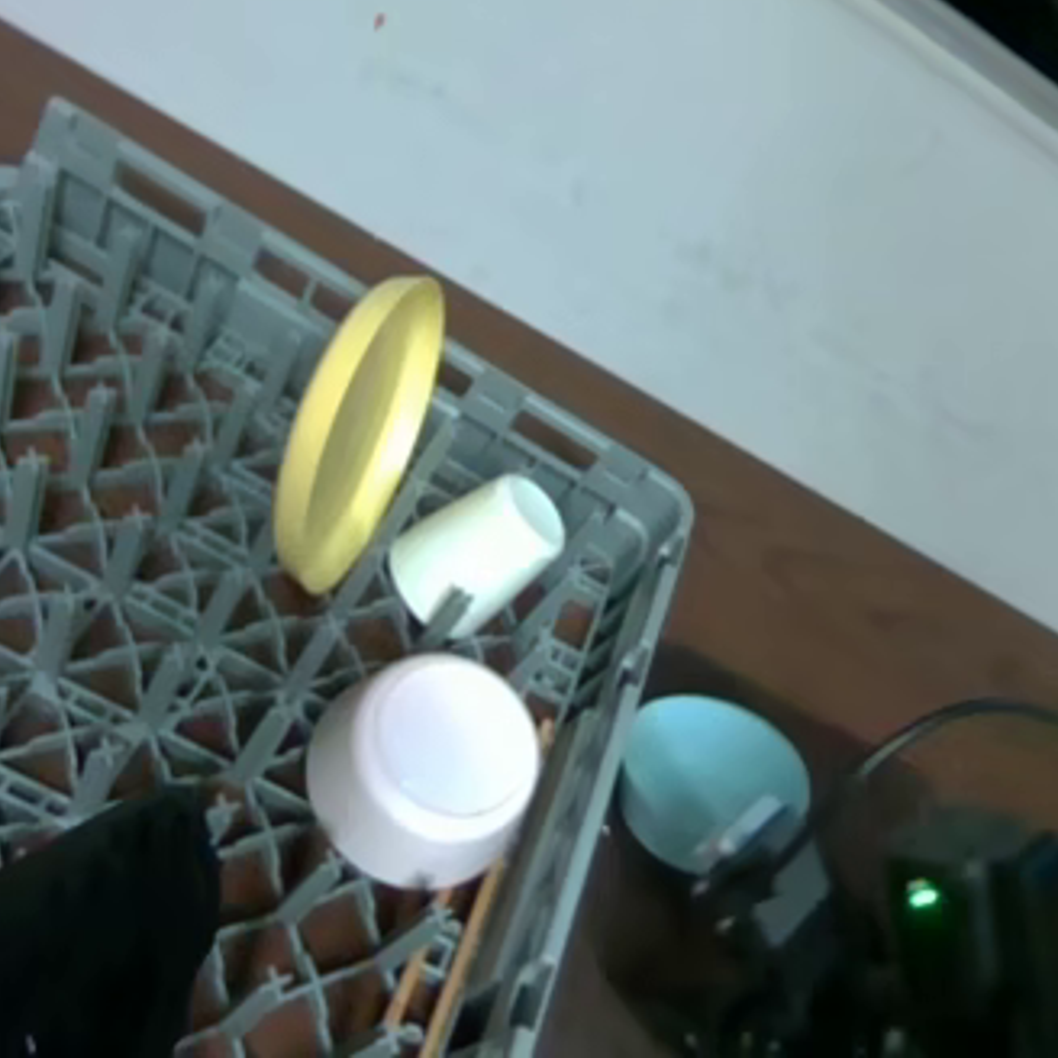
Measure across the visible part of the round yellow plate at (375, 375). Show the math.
Real size ≈ 17.1 cm
Edges: (301, 584), (409, 277)
Size in pixels = √((409 − 301)² + (584 − 277)²) = 325 px
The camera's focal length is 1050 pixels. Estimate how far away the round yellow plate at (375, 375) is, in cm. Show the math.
Depth = focal length × real size ÷ size in pixels = 1050 × 17.1 ÷ 325 = 55.2 cm
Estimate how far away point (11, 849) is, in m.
0.472
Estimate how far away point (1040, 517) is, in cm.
91.9
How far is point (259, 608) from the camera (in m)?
0.599
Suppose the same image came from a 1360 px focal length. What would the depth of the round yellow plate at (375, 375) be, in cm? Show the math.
Depth = focal length × real size ÷ size in pixels = 1360 × 17.1 ÷ 325 = 71.6 cm
